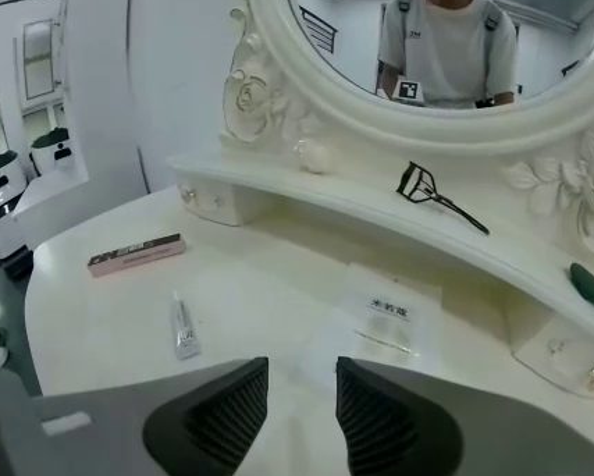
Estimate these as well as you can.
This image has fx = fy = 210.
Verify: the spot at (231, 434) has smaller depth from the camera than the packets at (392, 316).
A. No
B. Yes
B.
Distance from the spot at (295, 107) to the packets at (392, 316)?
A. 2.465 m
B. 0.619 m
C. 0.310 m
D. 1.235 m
C.
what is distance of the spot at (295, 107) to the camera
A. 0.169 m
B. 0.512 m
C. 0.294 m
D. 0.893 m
C.
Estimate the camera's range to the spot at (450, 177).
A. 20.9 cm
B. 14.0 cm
A.
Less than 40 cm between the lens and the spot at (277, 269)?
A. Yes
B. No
A.
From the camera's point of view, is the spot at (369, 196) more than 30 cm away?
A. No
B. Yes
A.
